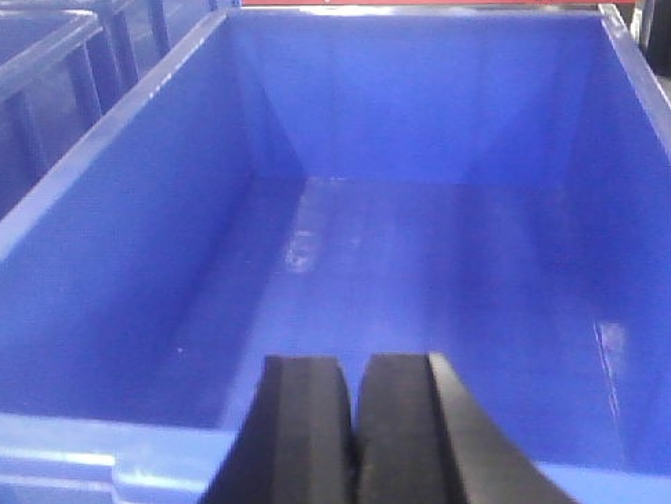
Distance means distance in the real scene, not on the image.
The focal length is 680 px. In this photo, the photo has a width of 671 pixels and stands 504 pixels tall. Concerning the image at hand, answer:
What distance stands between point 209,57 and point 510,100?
26.4cm

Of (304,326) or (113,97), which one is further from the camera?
(113,97)

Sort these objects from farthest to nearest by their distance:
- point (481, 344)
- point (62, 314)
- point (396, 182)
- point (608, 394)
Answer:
point (396, 182) > point (481, 344) > point (608, 394) > point (62, 314)

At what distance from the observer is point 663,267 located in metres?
0.37

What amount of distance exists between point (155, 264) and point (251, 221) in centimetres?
16.2

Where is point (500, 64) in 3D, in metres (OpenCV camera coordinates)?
(0.144, -0.164, 0.586)

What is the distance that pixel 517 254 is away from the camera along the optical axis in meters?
0.56

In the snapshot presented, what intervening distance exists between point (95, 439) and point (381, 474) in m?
0.18

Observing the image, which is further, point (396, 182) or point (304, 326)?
point (396, 182)

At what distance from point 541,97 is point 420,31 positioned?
0.12 m

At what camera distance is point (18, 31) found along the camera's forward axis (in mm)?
637

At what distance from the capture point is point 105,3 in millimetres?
646

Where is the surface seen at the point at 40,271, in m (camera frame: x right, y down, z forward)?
(-0.146, 0.009, 0.346)

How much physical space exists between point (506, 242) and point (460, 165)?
104mm

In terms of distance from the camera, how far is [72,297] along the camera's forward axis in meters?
0.37

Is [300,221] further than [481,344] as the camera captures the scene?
Yes

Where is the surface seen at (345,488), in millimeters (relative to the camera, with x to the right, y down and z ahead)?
(1, 27, 81)

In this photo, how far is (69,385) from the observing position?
0.38 m

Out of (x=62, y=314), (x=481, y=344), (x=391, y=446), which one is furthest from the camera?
(x=481, y=344)

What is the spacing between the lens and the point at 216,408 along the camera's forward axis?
45.3 cm

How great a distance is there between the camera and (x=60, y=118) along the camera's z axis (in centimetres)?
57.5

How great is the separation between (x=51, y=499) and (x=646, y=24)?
878mm

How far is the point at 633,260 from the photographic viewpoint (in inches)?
16.59
